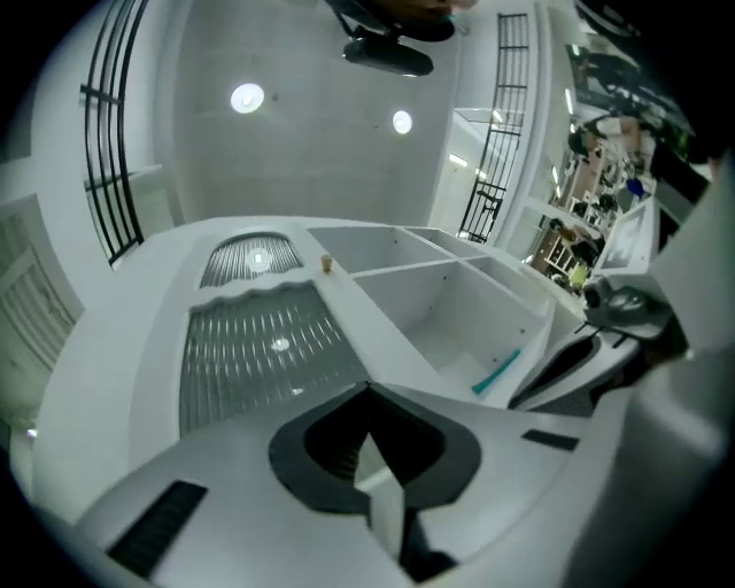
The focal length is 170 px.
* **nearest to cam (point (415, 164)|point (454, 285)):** point (454, 285)
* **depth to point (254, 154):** 110 inches
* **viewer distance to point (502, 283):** 24 inches
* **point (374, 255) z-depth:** 28 inches
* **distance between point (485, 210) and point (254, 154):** 230 inches
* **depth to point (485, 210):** 152 inches
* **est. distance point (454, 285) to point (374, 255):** 13 inches
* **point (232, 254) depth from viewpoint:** 11 inches
